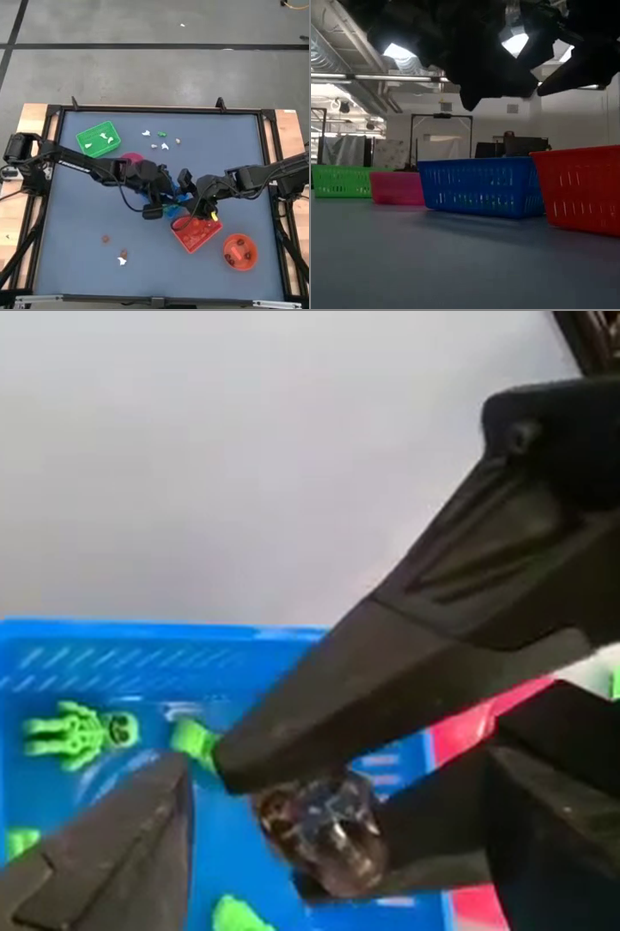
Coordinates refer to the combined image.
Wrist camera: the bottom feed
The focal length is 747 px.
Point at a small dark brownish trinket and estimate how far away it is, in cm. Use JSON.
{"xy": [316, 838], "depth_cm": 10.5}
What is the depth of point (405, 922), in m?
0.254
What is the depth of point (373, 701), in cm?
10.1
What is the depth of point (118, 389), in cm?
26.8
